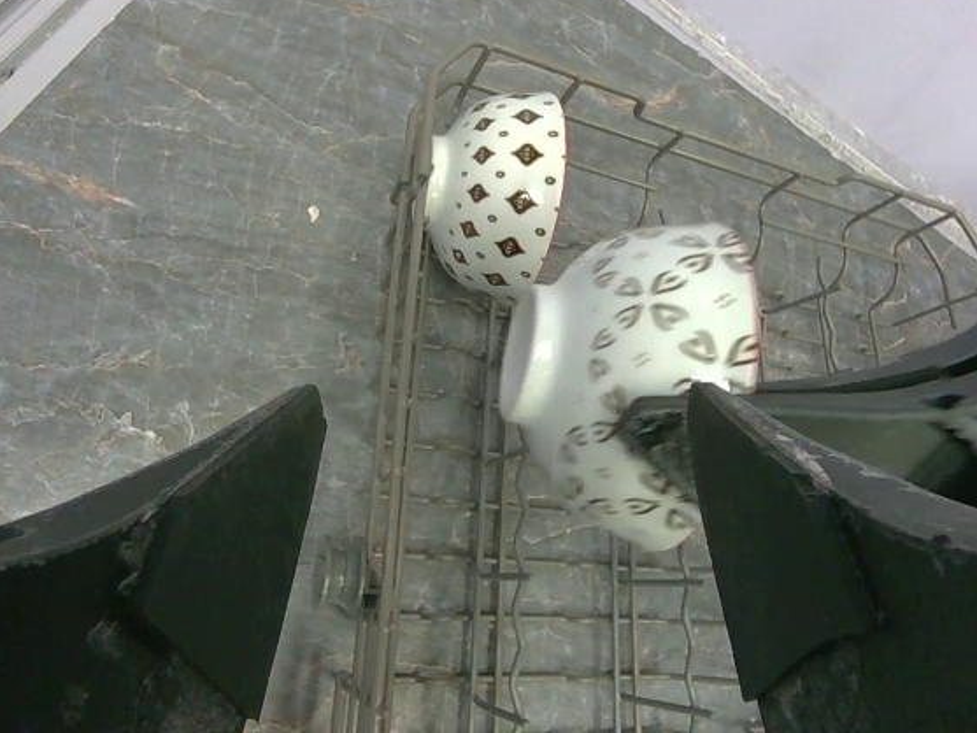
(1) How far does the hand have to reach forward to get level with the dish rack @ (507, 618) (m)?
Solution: 0.027 metres
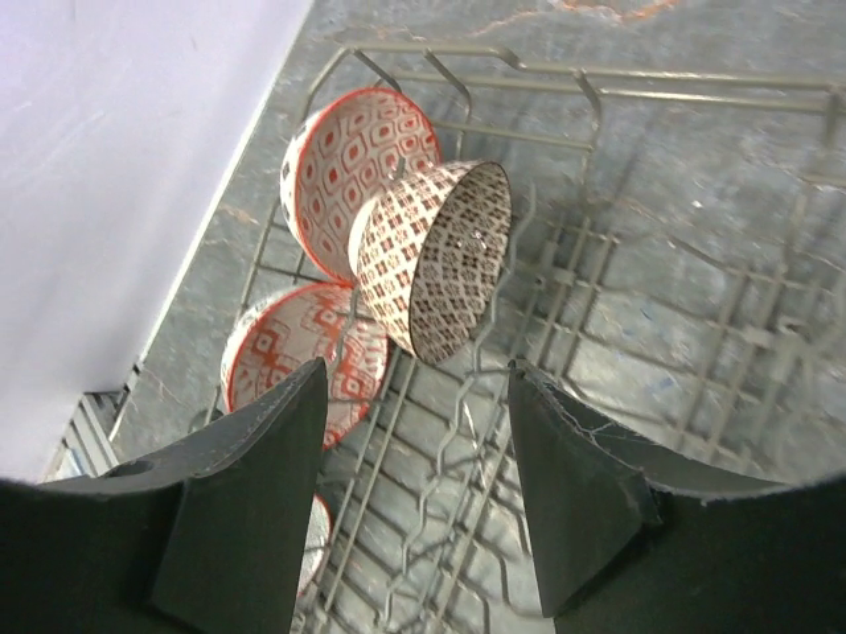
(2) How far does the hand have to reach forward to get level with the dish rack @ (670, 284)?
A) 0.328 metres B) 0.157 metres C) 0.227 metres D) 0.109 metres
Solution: D) 0.109 metres
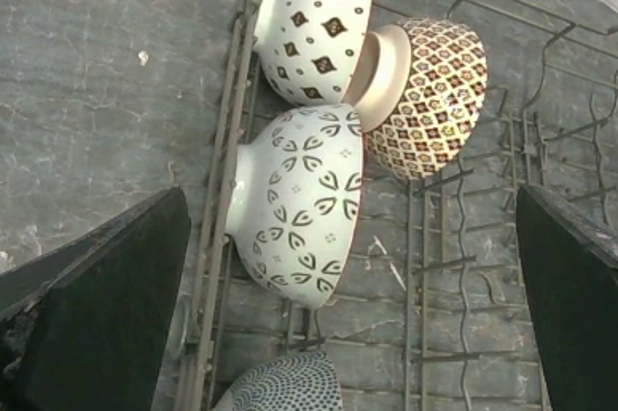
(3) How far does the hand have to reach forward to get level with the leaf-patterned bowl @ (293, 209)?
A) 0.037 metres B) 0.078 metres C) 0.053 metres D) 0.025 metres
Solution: B) 0.078 metres
